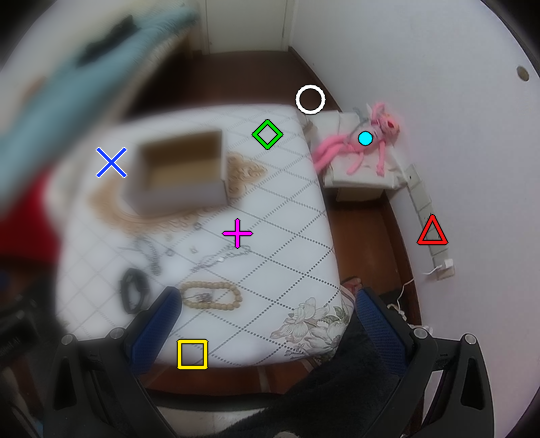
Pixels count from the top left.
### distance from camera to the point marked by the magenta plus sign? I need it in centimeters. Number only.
33.0

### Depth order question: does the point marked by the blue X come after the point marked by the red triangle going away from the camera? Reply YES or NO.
NO.

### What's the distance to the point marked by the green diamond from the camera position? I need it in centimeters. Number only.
42.6

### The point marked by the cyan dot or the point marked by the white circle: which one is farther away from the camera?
point marked by the white circle

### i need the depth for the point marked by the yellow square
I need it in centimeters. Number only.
24.9

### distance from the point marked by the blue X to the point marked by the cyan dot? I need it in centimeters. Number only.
86.3

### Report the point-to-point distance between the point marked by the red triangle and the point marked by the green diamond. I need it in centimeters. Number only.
63.1

